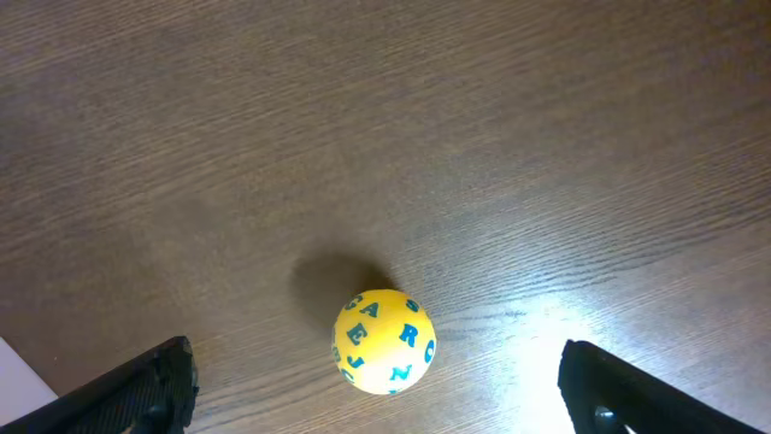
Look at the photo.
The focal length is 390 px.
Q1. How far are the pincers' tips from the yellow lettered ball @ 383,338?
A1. 13.8 centimetres

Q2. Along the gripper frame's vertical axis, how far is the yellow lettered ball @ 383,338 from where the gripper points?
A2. 8.8 centimetres down

